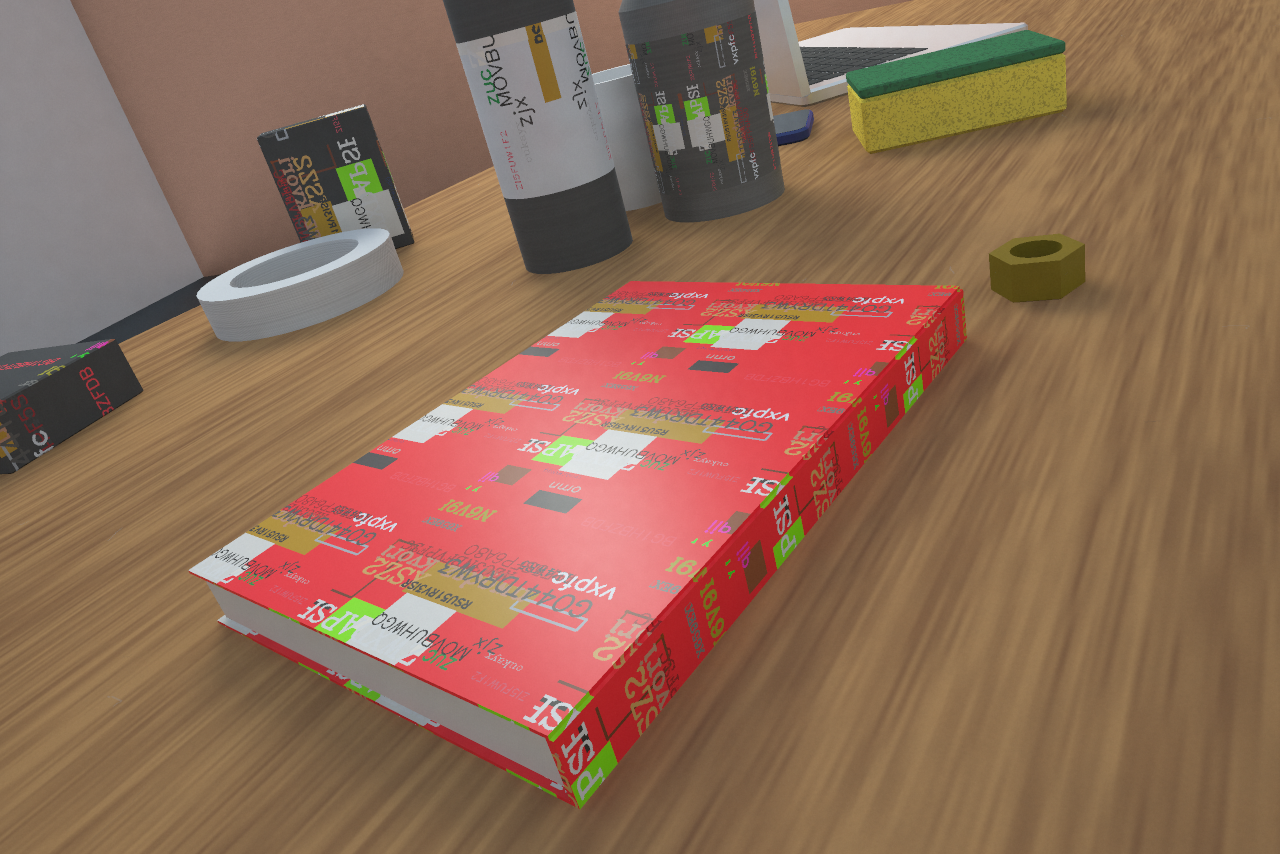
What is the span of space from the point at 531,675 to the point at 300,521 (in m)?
0.11

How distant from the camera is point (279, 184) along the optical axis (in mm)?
568

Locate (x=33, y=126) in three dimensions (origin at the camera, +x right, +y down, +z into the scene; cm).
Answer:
(-236.7, -117.3, 349.9)

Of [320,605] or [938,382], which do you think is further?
[938,382]

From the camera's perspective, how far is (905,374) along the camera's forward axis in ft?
0.82

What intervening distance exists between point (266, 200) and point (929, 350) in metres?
4.08

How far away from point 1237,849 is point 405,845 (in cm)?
13.3

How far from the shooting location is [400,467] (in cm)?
26.0

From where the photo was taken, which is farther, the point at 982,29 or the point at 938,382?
the point at 982,29

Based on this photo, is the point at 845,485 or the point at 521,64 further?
the point at 521,64

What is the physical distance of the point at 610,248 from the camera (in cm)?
46.1

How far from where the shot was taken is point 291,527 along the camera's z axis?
24.3cm

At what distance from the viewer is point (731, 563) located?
0.19m

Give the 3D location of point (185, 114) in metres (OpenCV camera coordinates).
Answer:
(-1.908, -1.312, 3.764)

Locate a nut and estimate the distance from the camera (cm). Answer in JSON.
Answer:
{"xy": [1037, 271], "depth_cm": 29.3}

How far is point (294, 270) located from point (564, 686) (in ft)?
1.54

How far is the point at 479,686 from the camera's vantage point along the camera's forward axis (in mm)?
168

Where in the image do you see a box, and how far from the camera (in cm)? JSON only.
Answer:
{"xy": [335, 176], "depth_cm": 57.5}

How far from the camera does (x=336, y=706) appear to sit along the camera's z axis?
0.20 meters
